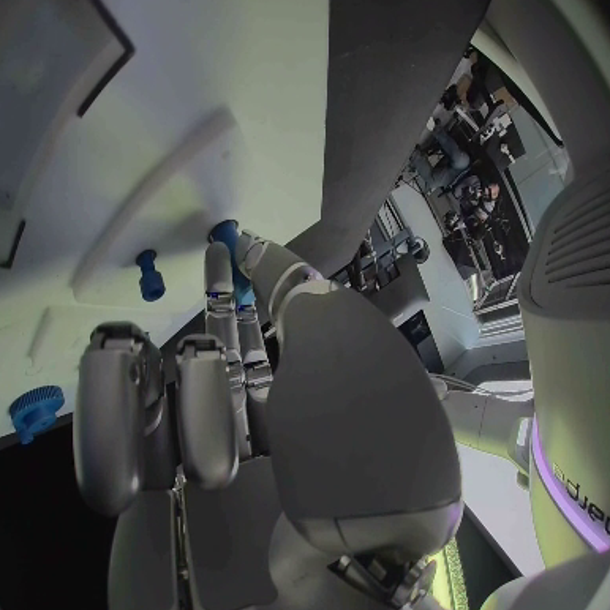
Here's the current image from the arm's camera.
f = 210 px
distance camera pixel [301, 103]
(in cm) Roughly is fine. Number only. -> 9
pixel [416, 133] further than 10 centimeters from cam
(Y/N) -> Y.
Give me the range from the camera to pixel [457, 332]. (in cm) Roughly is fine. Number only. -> 285
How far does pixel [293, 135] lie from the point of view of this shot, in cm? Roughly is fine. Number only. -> 11
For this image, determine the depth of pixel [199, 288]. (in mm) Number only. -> 179
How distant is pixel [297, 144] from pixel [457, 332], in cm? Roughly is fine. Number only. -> 365
